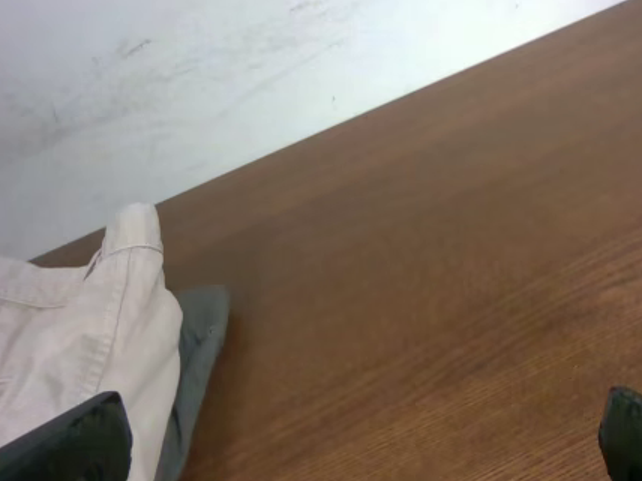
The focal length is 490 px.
How far from the white wall at x=188, y=63 is the folded grey garment at x=195, y=346? Tell me briefly.

341 mm

Which one is closer to the lens, the white wall at x=188, y=63 or the folded grey garment at x=195, y=346, in this image? Tell me briefly.

The folded grey garment is nearer the lens.

How much distance separates the camera from the surface at x=248, y=249? Tell me briefly.

About 465 mm from the camera.

Can you estimate how far the surface at x=86, y=108 is from the surface at x=135, y=340? Tell me briefly.

Best guess: 361 mm.

Please tell me the depth of the surface at x=86, y=108 as seen from the camera. Tell me briefly.

About 554 mm.

Does the surface at x=201, y=140 lie beyond 300 mm of the camera?

Yes

The surface at x=318, y=149 — depth? Tell me briefly.

586 mm, roughly.

